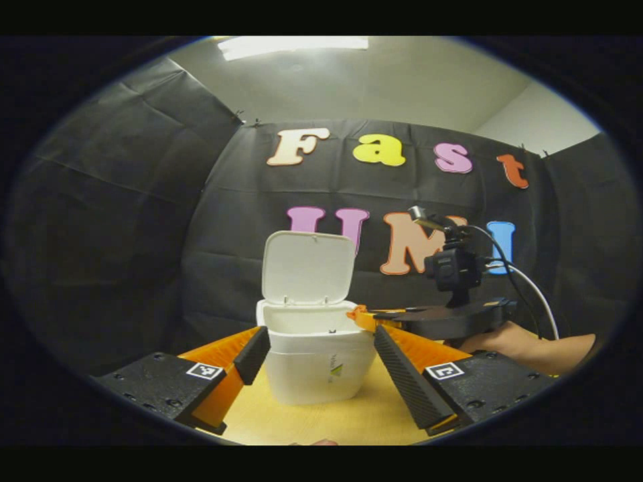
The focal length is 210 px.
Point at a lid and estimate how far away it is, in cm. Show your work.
Pixel: (309, 258)
Endpoints: (263, 265), (352, 272)
Span in the image = √((352 − 263)² + (272 − 265)²) = 89 px
True span ≈ 19.4 cm
Depth = focal length × true span / span in the image = 210 × 19.4 / 89 = 45.8 cm
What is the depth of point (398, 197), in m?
0.808
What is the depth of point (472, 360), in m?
0.067
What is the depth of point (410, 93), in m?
1.636
